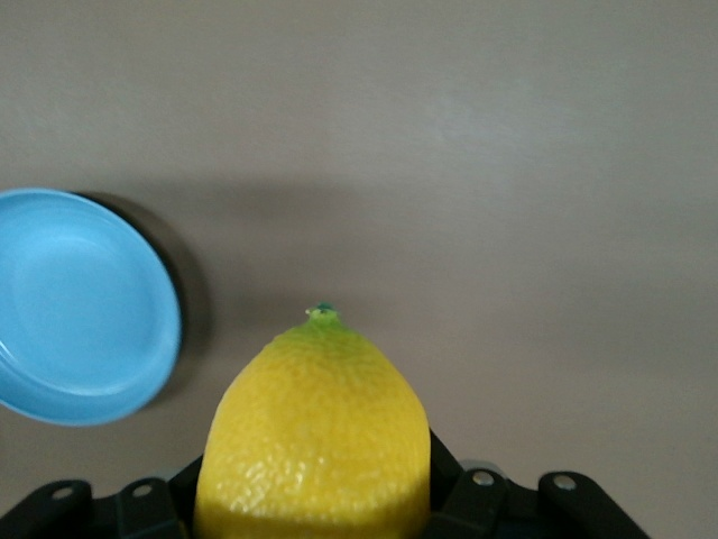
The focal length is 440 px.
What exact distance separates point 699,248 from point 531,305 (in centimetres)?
13.7

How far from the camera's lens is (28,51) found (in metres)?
0.318

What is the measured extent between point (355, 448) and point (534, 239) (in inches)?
11.37

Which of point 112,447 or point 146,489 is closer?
point 146,489

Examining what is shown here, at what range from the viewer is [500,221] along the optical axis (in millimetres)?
339

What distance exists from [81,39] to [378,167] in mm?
237

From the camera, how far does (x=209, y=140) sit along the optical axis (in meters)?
0.330

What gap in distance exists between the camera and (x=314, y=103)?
1.057 feet

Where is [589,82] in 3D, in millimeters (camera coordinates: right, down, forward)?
(166, -137, 313)

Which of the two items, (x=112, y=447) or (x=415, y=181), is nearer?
(x=415, y=181)

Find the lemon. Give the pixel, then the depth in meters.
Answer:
(315, 434), 0.096 meters

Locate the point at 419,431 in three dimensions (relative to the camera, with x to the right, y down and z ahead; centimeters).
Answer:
(1.5, 4.1, 11.2)

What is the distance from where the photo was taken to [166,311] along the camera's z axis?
0.353 meters

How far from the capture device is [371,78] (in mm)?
317

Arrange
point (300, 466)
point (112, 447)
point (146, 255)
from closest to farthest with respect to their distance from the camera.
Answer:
point (300, 466) < point (146, 255) < point (112, 447)

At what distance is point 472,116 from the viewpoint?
32.1 cm

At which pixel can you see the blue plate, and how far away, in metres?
(80, 308), 0.358 metres

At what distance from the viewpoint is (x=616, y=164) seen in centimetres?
32.6

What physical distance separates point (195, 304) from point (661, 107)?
15.39 inches
